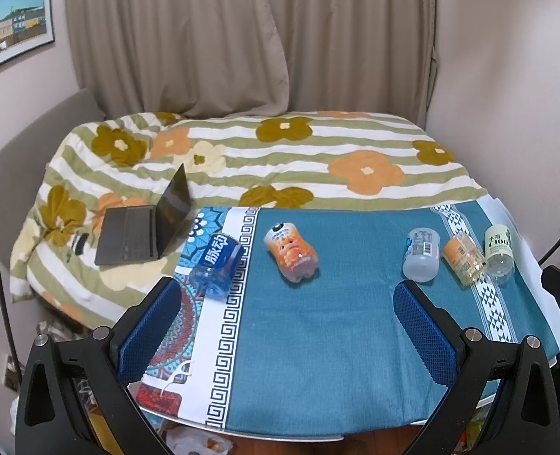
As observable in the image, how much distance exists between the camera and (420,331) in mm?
85

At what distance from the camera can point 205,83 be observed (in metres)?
1.21

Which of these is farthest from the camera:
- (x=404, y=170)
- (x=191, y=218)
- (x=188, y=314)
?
(x=404, y=170)

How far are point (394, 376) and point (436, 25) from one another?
5.428 ft

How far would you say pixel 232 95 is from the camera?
126.9 cm

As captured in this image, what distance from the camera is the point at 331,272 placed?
398mm

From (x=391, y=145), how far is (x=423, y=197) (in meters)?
0.37

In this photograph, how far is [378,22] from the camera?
3.144 ft

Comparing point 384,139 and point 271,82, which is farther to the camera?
point 271,82

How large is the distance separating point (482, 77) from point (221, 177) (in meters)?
1.27

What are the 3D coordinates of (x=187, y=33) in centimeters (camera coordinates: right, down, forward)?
(-52.4, -104.1, 100.2)

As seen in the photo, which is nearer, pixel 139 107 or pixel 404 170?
pixel 404 170

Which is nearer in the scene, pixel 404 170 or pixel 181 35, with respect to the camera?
pixel 404 170

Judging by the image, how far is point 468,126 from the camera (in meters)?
0.92

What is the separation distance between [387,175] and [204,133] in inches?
33.77

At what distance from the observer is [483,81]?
0.71 metres

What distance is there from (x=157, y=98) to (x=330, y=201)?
1.23 m

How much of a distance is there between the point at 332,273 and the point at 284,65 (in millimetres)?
1099

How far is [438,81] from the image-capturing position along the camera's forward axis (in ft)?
3.48

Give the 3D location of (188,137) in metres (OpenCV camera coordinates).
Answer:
(-0.451, -0.430, 1.116)

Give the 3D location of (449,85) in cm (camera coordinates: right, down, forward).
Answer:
(91.9, -75.3, 96.6)

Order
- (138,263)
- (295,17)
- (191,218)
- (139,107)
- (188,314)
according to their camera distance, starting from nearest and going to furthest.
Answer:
(188,314) → (138,263) → (191,218) → (295,17) → (139,107)

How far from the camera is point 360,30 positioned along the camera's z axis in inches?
40.31
